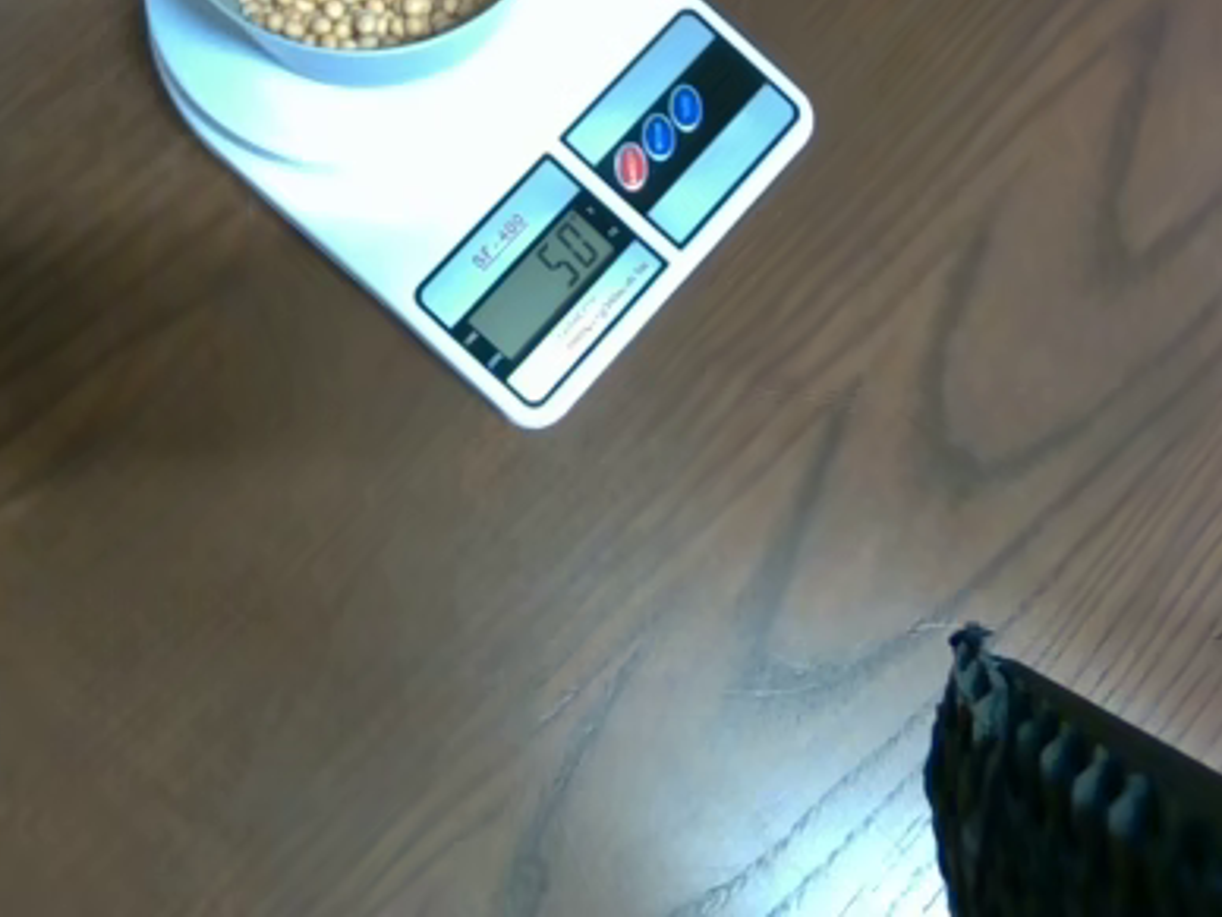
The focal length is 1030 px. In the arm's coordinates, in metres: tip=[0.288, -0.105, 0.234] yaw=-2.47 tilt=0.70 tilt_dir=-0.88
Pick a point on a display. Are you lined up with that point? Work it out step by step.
Display: at (568, 256)
Going straight down, the gripper lands at: (467, 640)
Error right in the image ≈ 0.033 m
Error up in the image ≈ 0.123 m
Image right, in the arm's axes = (cos(yaw), sin(yaw)) = (cos(-2.47), sin(-2.47)) = (-0.783, -0.622)
Image up, in the arm's axes = (-sin(yaw), cos(yaw)) = (0.622, -0.783)
Move = error right × image right + error up × image up = 0.033 × (-0.783, -0.622) + 0.123 × (0.622, -0.783) = (0.051, -0.117) m
Goal = tip + move = (0.288, -0.105) + (0.051, -0.117) = (0.339, -0.222) m
Distance to move = √(0.051² + (-0.117)²) = 0.128 m
Lined up (within 0.02 m)? 0.128 ≥ 0.02, so no
